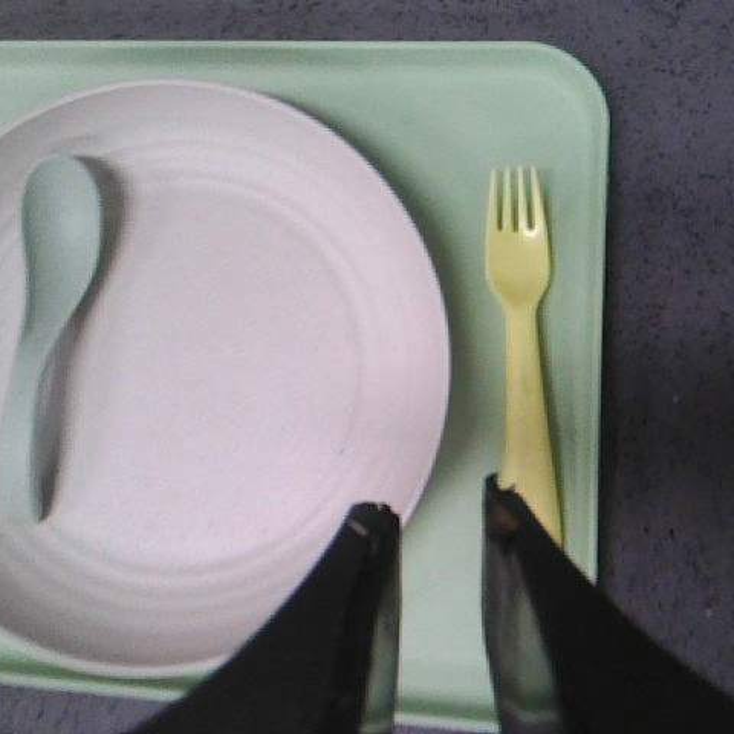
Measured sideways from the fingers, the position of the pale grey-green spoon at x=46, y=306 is 15.6 centimetres left.
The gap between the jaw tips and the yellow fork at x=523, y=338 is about 18.1 centimetres.
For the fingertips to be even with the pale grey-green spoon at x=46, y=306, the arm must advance 19.2 centimetres.
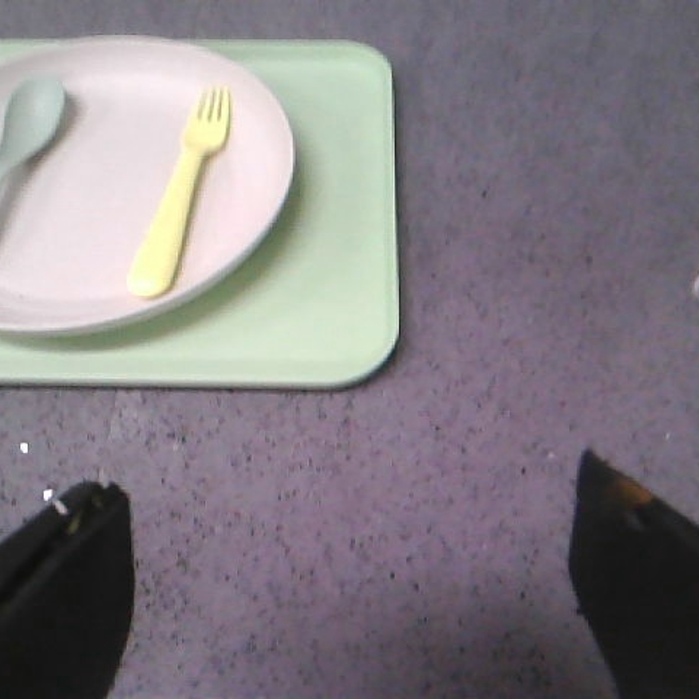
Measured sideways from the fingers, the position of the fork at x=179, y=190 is 8.9 centimetres left.
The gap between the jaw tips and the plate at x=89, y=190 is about 33.9 centimetres.
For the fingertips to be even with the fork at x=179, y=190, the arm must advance 30.0 centimetres.
